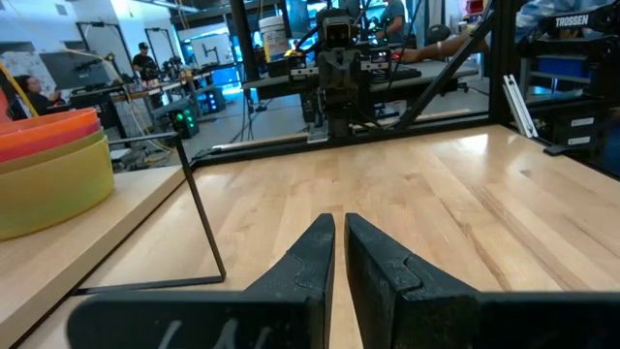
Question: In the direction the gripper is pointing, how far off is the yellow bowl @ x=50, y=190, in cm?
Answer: about 10.2cm

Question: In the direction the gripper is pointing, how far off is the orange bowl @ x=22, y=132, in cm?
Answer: about 9.9cm

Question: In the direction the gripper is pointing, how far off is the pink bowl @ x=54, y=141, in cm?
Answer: about 11.2cm

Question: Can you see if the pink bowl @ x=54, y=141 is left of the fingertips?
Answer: yep

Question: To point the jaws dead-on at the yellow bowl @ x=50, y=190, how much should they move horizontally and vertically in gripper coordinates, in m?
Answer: left 0.191m, down 0.026m

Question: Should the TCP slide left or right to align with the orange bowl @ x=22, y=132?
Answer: left

